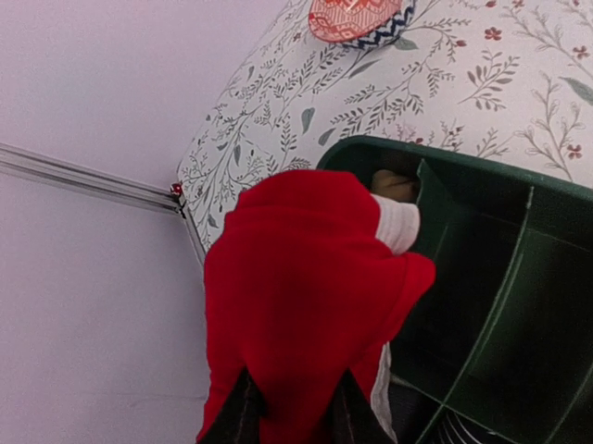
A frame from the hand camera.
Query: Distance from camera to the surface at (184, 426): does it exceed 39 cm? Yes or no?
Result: No
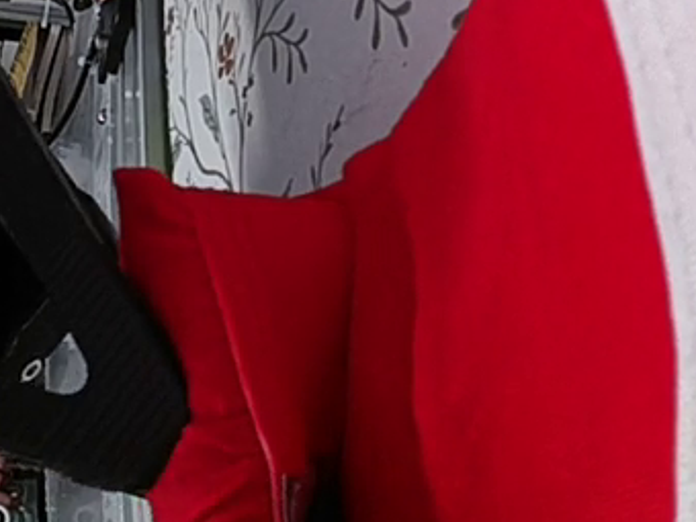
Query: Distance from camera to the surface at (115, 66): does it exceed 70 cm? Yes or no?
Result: No
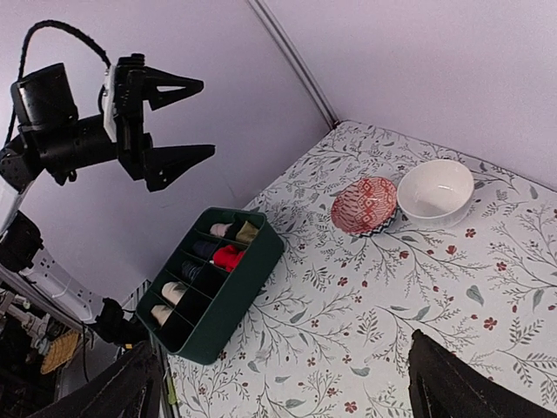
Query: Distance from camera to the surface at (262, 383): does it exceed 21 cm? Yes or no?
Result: Yes
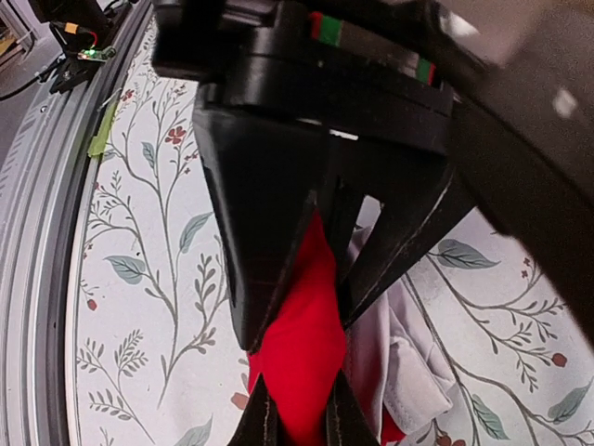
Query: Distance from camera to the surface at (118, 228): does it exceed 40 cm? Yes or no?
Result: No
